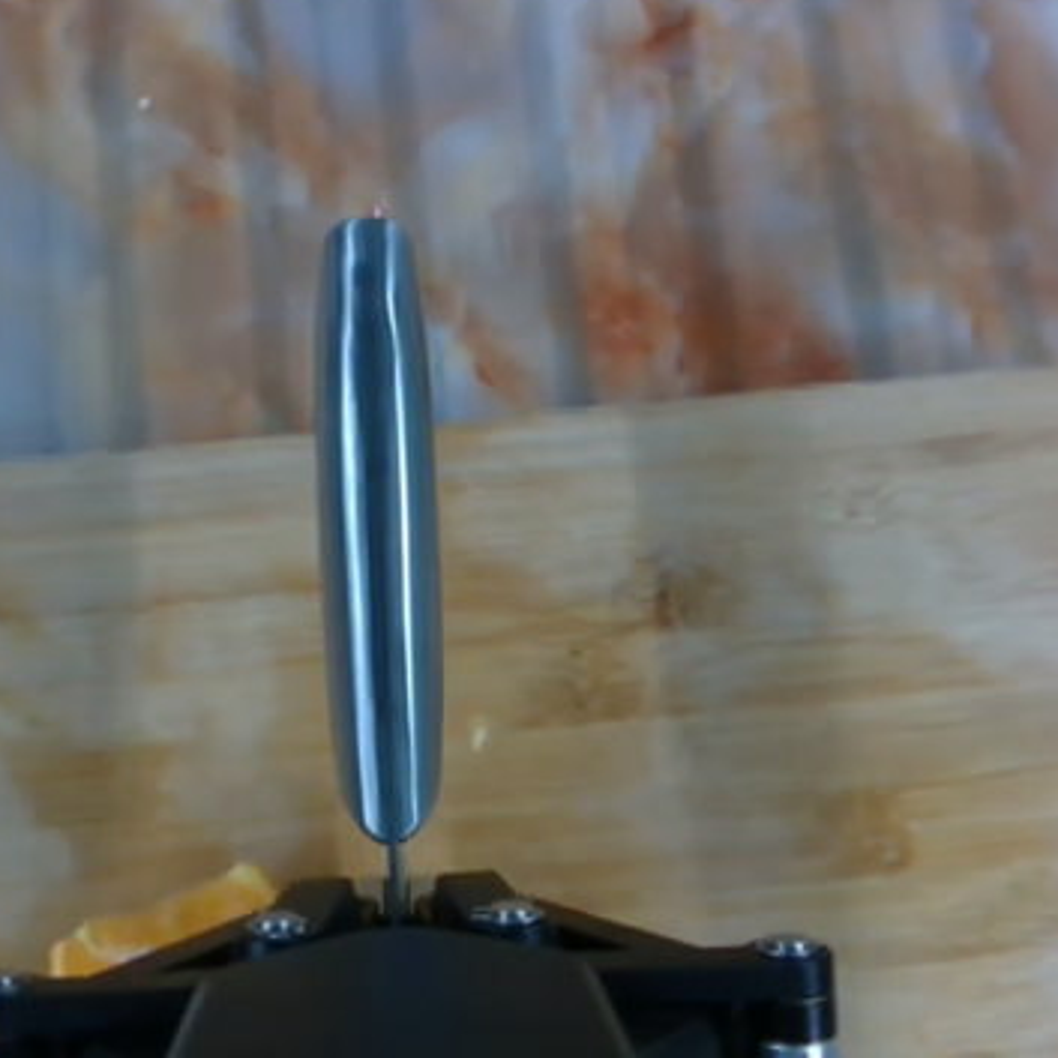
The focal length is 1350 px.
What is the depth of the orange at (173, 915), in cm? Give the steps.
Actual size ≈ 5.0 cm
Opposite edges: (53, 961), (266, 881)
Apparent size = sqrt((266 - 53)^2 + (961 - 881)^2) = 228 px
Depth = focal length * actual size / apparent size = 1350 * 5.0 / 228 = 29.6 cm
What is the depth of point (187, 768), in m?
0.316
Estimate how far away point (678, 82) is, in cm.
37.6
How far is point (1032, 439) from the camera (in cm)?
33.5
